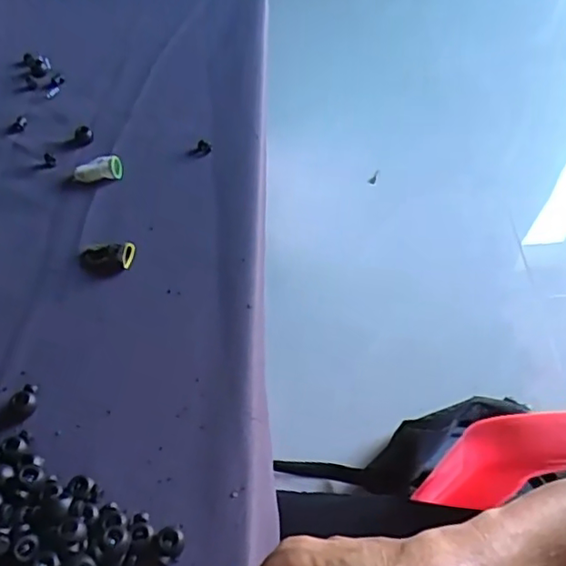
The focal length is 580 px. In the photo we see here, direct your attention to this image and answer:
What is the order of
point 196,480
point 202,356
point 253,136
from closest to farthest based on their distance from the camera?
point 196,480, point 202,356, point 253,136

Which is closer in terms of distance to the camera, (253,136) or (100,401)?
(100,401)

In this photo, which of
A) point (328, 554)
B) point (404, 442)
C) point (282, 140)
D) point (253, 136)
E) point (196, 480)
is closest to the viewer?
point (328, 554)

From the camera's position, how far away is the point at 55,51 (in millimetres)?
550

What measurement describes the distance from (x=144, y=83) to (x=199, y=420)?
12.98 inches

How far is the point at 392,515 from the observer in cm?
79.8

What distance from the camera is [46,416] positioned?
35.4 centimetres

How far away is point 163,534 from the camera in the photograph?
0.31 m

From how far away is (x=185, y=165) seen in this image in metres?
0.49

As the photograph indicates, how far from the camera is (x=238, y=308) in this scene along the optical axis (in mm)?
404

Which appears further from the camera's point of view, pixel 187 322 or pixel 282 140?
pixel 282 140

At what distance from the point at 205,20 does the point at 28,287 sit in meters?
0.32

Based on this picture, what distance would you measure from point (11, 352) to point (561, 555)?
0.33 m

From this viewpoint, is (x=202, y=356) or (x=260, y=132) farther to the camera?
(x=260, y=132)

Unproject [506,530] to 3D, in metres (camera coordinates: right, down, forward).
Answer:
(0.095, 0.106, 0.248)

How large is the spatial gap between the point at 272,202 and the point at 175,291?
4.480ft

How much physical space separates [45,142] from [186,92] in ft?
0.43

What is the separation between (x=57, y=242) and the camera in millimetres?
435

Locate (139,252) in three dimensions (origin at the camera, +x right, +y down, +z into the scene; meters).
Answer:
(-0.105, -0.022, 0.428)

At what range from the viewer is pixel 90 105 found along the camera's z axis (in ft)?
1.70

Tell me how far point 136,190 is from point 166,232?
5.3 centimetres

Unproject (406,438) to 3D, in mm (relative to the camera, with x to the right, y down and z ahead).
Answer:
(178, 225, 844)

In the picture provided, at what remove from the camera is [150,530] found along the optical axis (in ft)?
1.02
